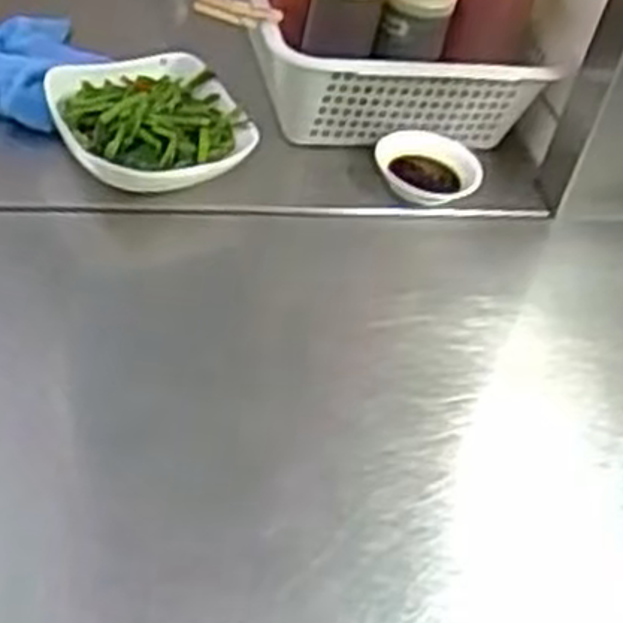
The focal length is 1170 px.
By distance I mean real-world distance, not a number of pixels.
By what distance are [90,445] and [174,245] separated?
234 millimetres

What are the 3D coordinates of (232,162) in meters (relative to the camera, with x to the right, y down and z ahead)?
(-0.062, -0.116, 0.906)

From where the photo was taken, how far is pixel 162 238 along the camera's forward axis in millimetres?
910

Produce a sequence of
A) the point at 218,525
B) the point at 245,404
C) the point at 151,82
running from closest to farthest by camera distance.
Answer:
the point at 218,525 < the point at 245,404 < the point at 151,82

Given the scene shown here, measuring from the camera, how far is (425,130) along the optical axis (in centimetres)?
98.9

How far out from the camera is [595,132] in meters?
0.97

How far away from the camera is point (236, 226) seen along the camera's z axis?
925mm

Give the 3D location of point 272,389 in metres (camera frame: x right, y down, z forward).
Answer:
(-0.027, 0.053, 0.798)

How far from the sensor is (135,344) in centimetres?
80.1

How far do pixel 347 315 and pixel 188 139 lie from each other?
0.19 metres

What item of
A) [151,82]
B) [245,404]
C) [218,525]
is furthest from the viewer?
[151,82]

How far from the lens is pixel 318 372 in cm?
81.6

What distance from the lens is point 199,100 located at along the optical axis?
947 mm

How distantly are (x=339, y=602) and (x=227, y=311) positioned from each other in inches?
10.34

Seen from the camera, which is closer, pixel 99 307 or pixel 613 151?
pixel 99 307

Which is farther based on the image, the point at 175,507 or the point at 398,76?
the point at 398,76

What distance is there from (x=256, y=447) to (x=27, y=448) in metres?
0.14

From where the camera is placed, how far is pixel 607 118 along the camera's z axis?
37.96 inches

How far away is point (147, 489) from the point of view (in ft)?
2.31

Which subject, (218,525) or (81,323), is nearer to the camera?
(218,525)

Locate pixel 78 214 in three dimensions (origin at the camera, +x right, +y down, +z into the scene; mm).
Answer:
(-178, -75, 885)

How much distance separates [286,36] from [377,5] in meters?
0.07

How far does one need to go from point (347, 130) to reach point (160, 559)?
1.454 feet
